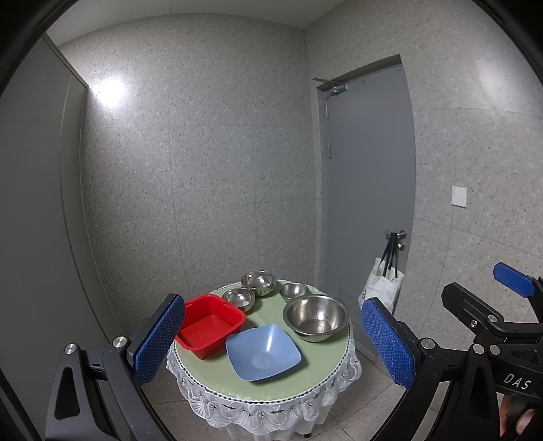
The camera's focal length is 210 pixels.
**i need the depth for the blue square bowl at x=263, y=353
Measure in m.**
It's 0.60 m away.

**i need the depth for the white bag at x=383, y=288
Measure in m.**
It's 1.18 m away.

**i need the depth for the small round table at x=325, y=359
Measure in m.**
It's 0.56 m away.

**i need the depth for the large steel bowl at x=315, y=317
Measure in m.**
It's 0.75 m away.

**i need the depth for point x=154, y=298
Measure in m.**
It's 1.53 m away.

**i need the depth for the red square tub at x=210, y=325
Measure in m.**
It's 0.74 m away.

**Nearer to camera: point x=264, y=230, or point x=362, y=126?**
That's point x=362, y=126.

